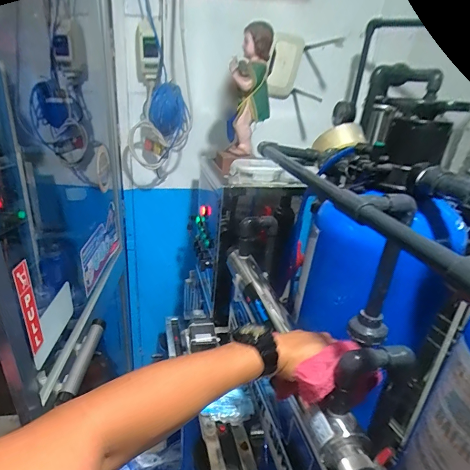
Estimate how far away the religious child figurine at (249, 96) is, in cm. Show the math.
Edge pixels: (248, 25), (227, 172)
Real size: about 44.5 cm
Size in pixels = sqrt((248 - 227)^2 + (172 - 25)^2) = 148 px
Focal length: about 360 px
Distance = focal length * real size / size in pixels = 360 * 44.5 / 148 = 108.2 cm
